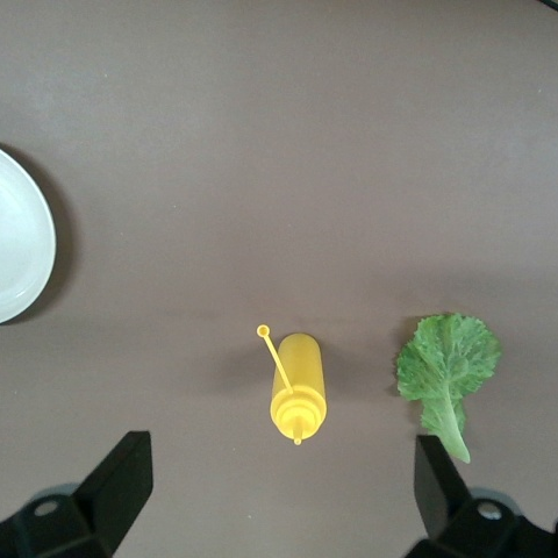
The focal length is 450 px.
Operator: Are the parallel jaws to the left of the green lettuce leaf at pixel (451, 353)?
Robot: yes
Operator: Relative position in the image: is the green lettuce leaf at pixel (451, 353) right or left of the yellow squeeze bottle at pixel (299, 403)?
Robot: right
